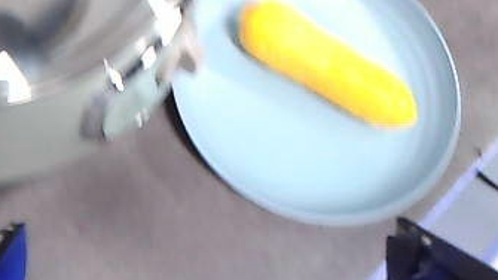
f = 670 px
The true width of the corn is 3.6 cm.
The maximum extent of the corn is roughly 13.0 cm.
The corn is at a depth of 42.4 cm.
